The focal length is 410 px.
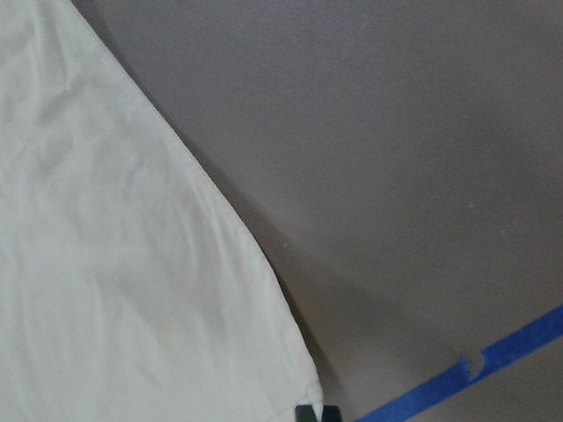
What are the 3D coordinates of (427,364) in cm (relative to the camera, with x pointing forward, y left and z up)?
(17.4, -6.2, -6.6)

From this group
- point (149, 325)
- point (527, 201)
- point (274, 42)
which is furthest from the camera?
point (149, 325)

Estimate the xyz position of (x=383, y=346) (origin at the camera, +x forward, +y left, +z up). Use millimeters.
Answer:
(178, -44, -60)

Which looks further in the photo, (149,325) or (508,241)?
(149,325)

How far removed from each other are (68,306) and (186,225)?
8.5 centimetres

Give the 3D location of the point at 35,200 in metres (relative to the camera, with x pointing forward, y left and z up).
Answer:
(0.226, 0.138, 0.005)

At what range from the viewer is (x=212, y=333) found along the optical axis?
0.197 meters

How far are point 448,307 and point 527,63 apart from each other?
0.337ft

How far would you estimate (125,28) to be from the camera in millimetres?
209

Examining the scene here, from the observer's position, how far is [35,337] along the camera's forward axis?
228mm

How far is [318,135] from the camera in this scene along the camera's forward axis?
18.3 cm

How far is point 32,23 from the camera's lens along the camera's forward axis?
0.223 m

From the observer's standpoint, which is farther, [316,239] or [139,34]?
[139,34]

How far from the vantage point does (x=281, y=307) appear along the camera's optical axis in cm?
18.8

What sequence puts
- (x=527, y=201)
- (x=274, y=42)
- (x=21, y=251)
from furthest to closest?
(x=21, y=251) → (x=274, y=42) → (x=527, y=201)

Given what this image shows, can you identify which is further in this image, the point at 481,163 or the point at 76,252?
the point at 76,252

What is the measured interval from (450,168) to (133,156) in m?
0.152

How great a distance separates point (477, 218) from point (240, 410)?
5.44 inches

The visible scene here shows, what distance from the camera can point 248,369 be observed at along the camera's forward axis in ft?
0.630

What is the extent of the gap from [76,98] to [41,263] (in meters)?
0.093

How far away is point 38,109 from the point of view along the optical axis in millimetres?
224

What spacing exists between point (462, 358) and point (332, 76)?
13.3 cm

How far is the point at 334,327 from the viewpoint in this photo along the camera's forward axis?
0.603 feet
